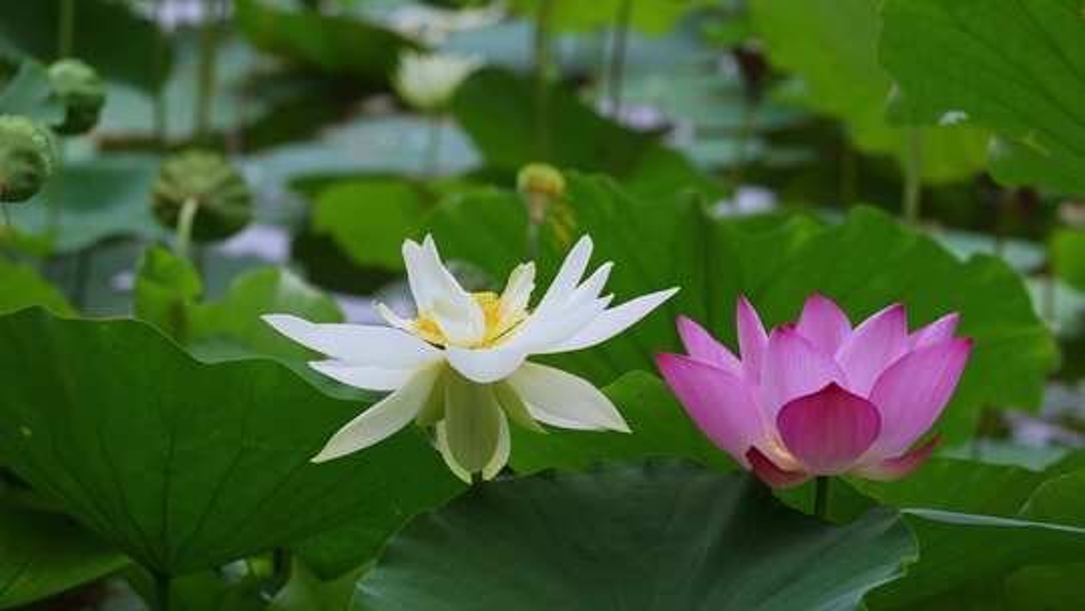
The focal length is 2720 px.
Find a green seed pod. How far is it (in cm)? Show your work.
Position in the image: (203, 193)
Edges: (159, 171), (250, 218)
Size in the image = √((250 - 159)² + (218 - 171)²) = 102 px
True size ≈ 8.6 cm
Depth = focal length × true size / size in the image = 2720 × 8.6 / 102 = 229.3 cm
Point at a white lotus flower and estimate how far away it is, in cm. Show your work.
Position in the image: (473, 358)
Edges: (312, 366), (674, 290)
Size in the image = √((674 - 312)² + (366 - 290)²) = 370 px
True size ≈ 20.6 cm
Depth = focal length × true size / size in the image = 2720 × 20.6 / 370 = 151.4 cm
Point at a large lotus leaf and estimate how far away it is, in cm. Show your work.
Position in the image: (768, 278)
Edges: (430, 224), (1045, 332)
Size in the image = √((1045 - 430)² + (332 - 224)²) = 624 px
True size ≈ 47.3 cm
Depth = focal length × true size / size in the image = 2720 × 47.3 / 624 = 206.2 cm
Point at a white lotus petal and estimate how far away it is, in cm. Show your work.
Position in the image: (356, 342)
Edges: (264, 320), (435, 356)
Size in the image = √((435 - 264)² + (356 - 320)²) = 175 px
True size ≈ 9.5 cm
Depth = focal length × true size / size in the image = 2720 × 9.5 / 175 = 147.7 cm
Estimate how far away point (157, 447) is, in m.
1.624
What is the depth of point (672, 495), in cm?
154.9
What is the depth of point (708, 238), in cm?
198.5
